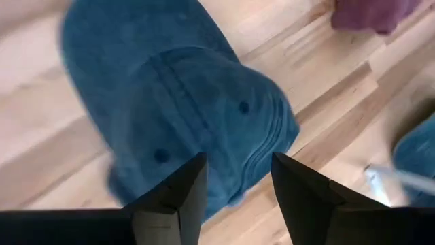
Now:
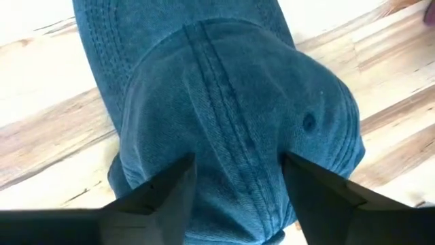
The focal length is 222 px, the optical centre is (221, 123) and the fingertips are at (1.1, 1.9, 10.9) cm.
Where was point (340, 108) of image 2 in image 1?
[266, 95]
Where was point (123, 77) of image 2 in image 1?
[108, 102]
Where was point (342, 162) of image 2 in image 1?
[276, 133]
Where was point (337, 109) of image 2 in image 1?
[264, 99]
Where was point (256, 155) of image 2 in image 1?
[210, 132]
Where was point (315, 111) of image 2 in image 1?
[248, 100]
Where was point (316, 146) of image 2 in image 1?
[253, 122]
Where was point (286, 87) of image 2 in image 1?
[225, 87]
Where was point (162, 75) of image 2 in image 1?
[137, 95]
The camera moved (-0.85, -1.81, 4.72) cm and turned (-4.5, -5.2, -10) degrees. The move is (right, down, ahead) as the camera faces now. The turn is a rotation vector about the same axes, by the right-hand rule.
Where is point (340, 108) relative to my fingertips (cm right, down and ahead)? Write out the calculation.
Match in image 1: (266, 95)
Lens distortion: small
Corrected for the turn = (266, 95) rotated by (4.5, 5.2, 10) degrees = (294, 87)
Disparity in x = 294 − 340 = -46 px
Pixels from centre = 294 − 221 = 73 px
Depth = (focal length × move right − pixels from centre × move ahead) / disparity = (222 × (-0.85) − 73 × 4.72) / (-46) = (-188.7 − 344.56) / (-46) = -533.26 / (-46) = 11.6 cm
Right of the camera = (x − centre x) × depth / focal length = (340 − 221) × 11.6 / 222 = 6.2 cm
Down from the camera = (y − centre y) × depth / focal length = (108 − 123) × 11.6 / 222 = -0.8 cm
Offset = (right, down, depth) − fingertips = (6.2, -0.8, 11.6) − (1.1, 1.9, 10.9) = (5.1, -2.7, 0.7) cm
Between the fingers? no
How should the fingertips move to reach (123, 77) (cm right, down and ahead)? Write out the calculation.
Match in image 1: (108, 102)
Lens distortion: small, but there's too little parallax to triangulate reliably
Estimated depth ≈ 15.5 cm
Right of the camera ≈ -7.0 cm
Down from the camera ≈ -3.3 cm
Offset = (right, down, depth) − fingertips = (-7.0, -3.3, 15.5) − (1.1, 1.9, 10.9) = (-8.1, -5.2, 4.6) cm
Between the fingers? no
